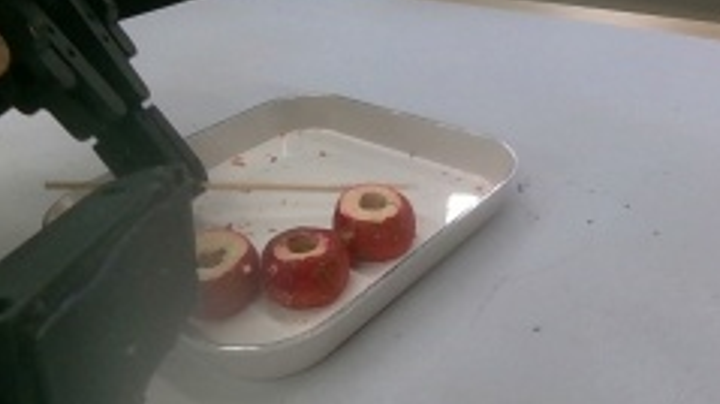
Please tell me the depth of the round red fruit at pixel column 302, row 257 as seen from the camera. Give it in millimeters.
The round red fruit at pixel column 302, row 257 sits about 210 millimeters away.
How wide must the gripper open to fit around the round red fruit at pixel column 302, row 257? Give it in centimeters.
I'd estimate 2.7 centimeters.
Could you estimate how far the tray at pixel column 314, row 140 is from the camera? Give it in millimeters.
About 331 millimeters from the camera.
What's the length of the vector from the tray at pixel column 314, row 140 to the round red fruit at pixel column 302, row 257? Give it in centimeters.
I'd say 12.9 centimeters.
